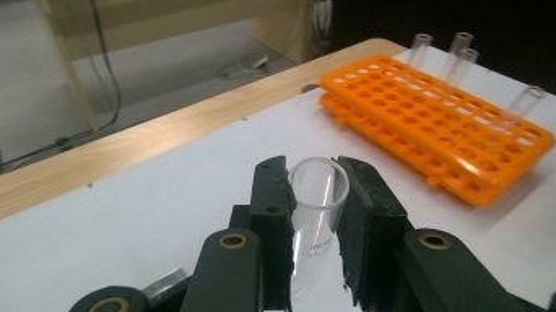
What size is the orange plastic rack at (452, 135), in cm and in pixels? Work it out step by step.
True size ≈ 23.9 cm
Edges: (323, 80), (523, 173)
Size in the image = √((523 − 323)² + (173 − 80)²) = 221 px
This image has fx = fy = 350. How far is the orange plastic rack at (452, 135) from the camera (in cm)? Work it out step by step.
Distance from the camera = focal length × true size ÷ size in the image = 350 × 23.9 ÷ 221 = 37.9 cm
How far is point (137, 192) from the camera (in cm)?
36.5
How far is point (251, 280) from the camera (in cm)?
6.2
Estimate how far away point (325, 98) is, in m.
0.461
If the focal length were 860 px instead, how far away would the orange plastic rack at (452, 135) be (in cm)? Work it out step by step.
Distance from the camera = focal length × true size ÷ size in the image = 860 × 23.9 ÷ 221 = 93.0 cm
